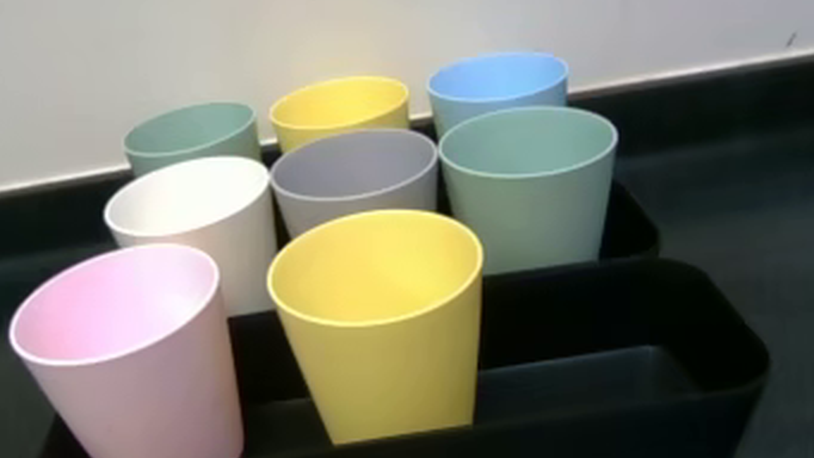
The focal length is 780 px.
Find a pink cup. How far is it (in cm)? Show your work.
Position in the image: (158, 428)
Opposite edges: (36, 377), (229, 346)
Size in pixels = sqrt((229 - 36)^2 + (377 - 346)^2) = 195 px
Real size: about 6.9 cm
Depth = focal length * real size / size in pixels = 780 * 6.9 / 195 = 27.6 cm
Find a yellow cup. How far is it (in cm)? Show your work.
Position in the image: (375, 275)
Opposite edges: (367, 212), (398, 431)
Size in pixels = sqrt((398 - 367)^2 + (431 - 212)^2) = 221 px
Real size: about 8.9 cm
Depth = focal length * real size / size in pixels = 780 * 8.9 / 221 = 31.4 cm
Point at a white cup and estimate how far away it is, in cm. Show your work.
Position in the image: (196, 196)
Opposite edges: (113, 236), (273, 236)
Size in pixels = 273 - 113 = 160 px
Real size: about 7.1 cm
Depth = focal length * real size / size in pixels = 780 * 7.1 / 160 = 34.6 cm
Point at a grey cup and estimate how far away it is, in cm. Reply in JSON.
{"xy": [359, 172], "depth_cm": 39.2}
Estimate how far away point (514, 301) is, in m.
0.332
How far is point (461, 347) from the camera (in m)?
0.274
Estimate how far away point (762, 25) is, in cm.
49.9
